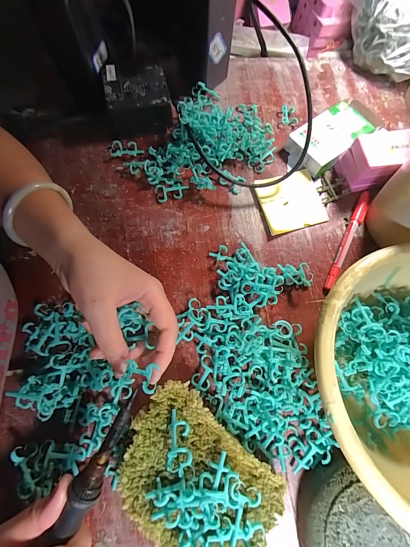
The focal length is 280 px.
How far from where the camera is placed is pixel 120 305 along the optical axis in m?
0.252

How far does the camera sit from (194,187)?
34.6 cm

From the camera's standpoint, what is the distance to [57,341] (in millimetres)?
292

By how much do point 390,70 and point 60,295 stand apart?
0.524m

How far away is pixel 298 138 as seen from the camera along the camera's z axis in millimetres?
346

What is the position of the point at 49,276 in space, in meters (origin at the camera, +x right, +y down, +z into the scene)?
(-0.171, 0.001, 0.317)

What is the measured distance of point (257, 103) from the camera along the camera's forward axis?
38.3 centimetres

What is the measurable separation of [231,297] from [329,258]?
12.8 cm

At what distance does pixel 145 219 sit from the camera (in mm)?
337

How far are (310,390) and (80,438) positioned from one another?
0.726ft

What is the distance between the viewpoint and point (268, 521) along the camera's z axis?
0.234m

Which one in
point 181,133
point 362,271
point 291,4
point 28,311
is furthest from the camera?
point 291,4

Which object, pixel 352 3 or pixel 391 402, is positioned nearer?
pixel 391 402

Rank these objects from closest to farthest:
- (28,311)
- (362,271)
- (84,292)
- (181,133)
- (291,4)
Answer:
(84,292)
(362,271)
(28,311)
(181,133)
(291,4)

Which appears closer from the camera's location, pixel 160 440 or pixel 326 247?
pixel 160 440

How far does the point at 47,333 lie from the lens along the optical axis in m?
0.289

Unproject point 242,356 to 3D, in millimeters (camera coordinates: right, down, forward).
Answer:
(37, 80, 285)

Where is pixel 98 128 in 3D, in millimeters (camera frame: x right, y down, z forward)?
(-135, -185, 347)

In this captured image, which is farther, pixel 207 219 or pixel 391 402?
pixel 207 219

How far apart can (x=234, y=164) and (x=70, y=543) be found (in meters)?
0.383

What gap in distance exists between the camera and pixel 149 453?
246 mm

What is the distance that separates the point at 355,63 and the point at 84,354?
53.8 centimetres

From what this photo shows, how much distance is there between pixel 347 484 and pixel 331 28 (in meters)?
0.572
